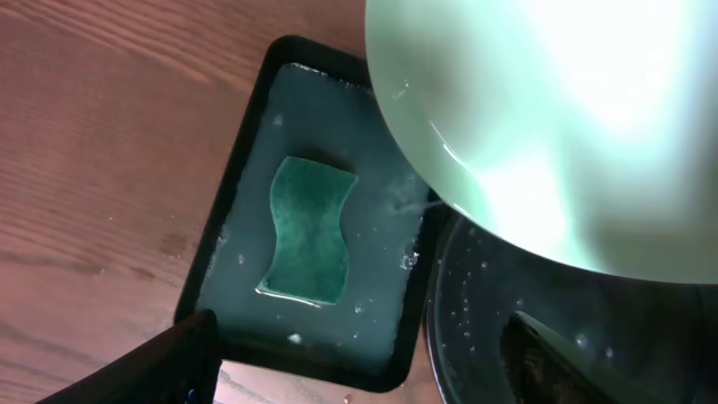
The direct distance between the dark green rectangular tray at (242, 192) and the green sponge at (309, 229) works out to 3 in.
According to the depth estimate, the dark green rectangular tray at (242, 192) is 13 in from the camera.
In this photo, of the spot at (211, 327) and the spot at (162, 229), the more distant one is the spot at (162, 229).
